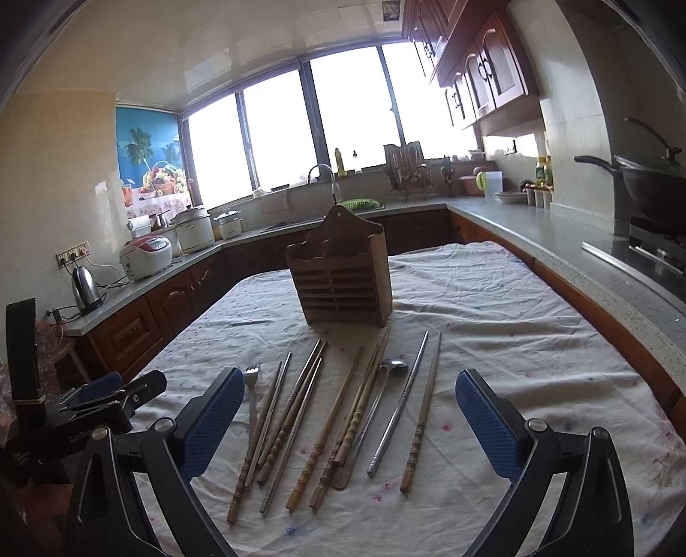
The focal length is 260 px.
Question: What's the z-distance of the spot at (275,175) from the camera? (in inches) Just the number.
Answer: 75.9

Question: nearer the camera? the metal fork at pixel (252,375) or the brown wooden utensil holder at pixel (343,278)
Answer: metal fork

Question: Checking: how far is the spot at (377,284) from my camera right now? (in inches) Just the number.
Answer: 14.0

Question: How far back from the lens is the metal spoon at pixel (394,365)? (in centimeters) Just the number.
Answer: 28.0

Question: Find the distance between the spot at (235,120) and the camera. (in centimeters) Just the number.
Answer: 175.6

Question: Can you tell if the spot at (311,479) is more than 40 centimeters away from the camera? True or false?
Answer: false

